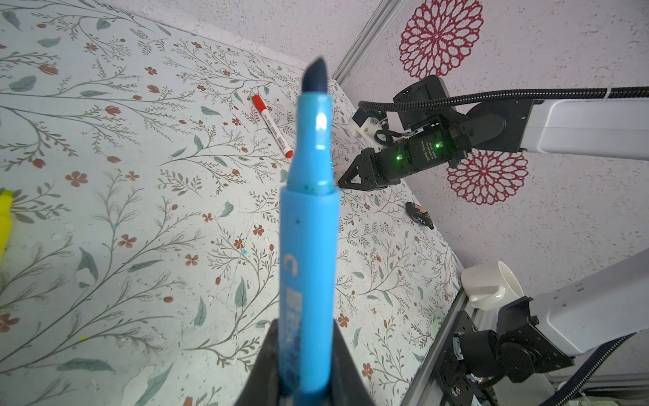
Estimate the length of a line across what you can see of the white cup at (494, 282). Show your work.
True span ≈ 11.3 cm
Edge pixels: (467, 295), (513, 274)
Span in pixels = √((513 - 467)² + (295 - 274)²) = 51 px
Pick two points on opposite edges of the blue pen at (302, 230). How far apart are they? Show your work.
True span ≈ 1.4 cm
Edge pixels: (279, 230), (337, 232)
Span in pixels = √((337 - 279)² + (232 - 230)²) = 58 px
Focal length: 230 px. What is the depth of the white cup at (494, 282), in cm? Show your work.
Depth = focal length · true span / span in pixels = 230 · 11.3 / 51 = 51.0 cm
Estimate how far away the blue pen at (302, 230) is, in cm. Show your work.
Depth = focal length · true span / span in pixels = 230 · 1.4 / 58 = 5.6 cm
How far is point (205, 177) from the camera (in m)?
0.32
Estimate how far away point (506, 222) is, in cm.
58.3
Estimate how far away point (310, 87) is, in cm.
5.1
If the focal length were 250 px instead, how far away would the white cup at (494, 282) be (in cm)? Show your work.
Depth = focal length · true span / span in pixels = 250 · 11.3 / 51 = 55.4 cm
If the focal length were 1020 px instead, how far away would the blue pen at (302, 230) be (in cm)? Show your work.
Depth = focal length · true span / span in pixels = 1020 · 1.4 / 58 = 24.6 cm
